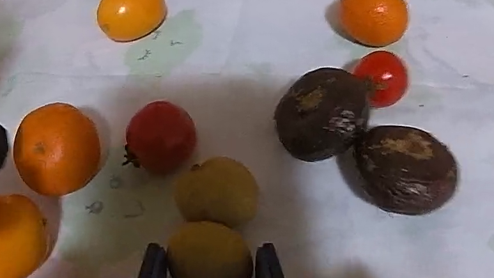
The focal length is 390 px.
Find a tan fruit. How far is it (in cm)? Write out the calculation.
Location: (220, 187)
Edges: (175, 184), (258, 196)
Span in pixels = √((258 − 175)² + (196 − 184)²) = 84 px
True span ≈ 2.9 cm
Distance = focal length × true span / span in pixels = 390 × 2.9 / 84 = 13.5 cm
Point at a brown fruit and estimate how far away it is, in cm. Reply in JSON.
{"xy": [408, 173], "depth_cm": 12.0}
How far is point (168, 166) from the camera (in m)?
0.156
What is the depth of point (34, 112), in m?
0.152
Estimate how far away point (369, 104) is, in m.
0.138
